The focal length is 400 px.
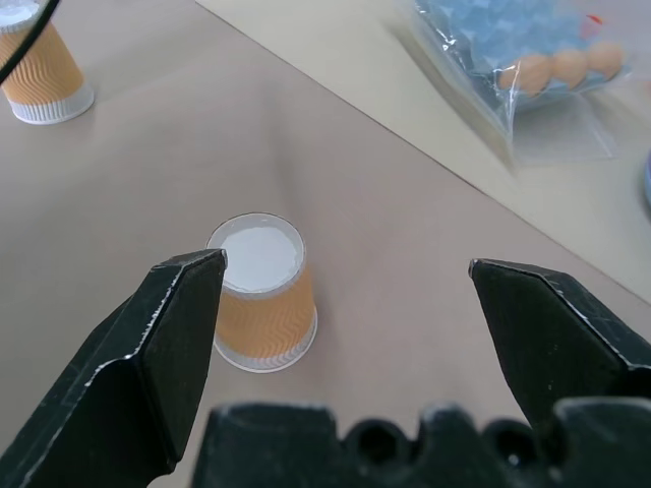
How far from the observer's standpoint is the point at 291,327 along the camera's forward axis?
21.7cm

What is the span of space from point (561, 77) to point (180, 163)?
14.26 inches

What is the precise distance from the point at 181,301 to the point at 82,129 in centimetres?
37.4

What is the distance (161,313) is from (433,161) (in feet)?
1.14

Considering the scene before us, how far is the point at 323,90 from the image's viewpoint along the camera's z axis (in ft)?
1.40

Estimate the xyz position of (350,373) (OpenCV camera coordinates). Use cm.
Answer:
(1.7, 8.1, 24.9)

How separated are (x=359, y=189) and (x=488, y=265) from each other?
25.5cm

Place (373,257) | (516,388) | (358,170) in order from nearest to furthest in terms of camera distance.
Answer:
(516,388) → (373,257) → (358,170)

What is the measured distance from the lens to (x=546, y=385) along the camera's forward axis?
0.07 metres

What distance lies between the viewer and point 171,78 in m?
0.42

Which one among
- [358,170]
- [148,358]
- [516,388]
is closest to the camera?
[148,358]

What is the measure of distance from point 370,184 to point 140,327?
30.3cm

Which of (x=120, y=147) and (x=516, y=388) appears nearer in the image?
(x=516, y=388)

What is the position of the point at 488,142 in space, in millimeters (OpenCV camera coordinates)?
(162, -98, 394)

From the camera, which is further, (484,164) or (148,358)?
(484,164)

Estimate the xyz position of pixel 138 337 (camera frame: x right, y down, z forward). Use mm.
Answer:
(-28, 14, 60)

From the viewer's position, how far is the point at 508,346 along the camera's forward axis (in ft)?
0.28

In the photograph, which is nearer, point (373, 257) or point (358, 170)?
point (373, 257)

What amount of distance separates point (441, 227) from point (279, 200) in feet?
0.44

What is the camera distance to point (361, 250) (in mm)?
306

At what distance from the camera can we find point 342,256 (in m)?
0.30

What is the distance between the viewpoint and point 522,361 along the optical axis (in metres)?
0.08

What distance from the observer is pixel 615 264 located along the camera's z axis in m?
0.31
